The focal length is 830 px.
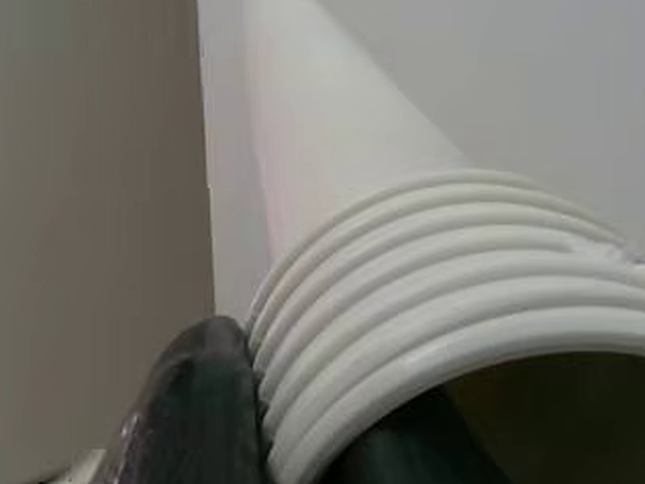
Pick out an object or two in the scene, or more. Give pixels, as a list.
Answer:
- white table leg (507,411)
- pale wall (529,1)

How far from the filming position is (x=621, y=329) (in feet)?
0.218

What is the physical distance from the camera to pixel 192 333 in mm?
78

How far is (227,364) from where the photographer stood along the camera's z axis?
7.2cm

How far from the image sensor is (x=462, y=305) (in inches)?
2.62

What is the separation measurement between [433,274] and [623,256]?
18mm

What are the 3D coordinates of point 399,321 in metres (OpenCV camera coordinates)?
(0.006, 0.006, 0.068)

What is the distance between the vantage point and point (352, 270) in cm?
7.7

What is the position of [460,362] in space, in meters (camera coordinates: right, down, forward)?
(0.010, 0.009, 0.064)

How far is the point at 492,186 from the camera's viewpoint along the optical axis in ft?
0.287

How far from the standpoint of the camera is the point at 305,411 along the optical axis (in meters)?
0.068

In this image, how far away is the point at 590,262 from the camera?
7.3 centimetres
